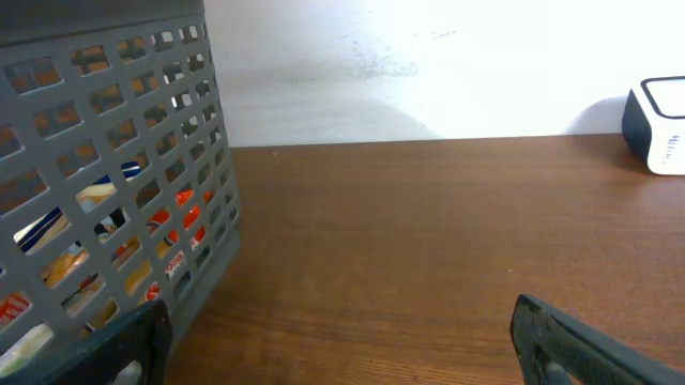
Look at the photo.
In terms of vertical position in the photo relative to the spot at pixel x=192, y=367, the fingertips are further up.
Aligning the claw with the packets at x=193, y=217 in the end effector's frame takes 5 in left and 3 in down.
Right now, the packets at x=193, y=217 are 10 in from the gripper tips.
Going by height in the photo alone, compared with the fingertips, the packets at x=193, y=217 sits higher.
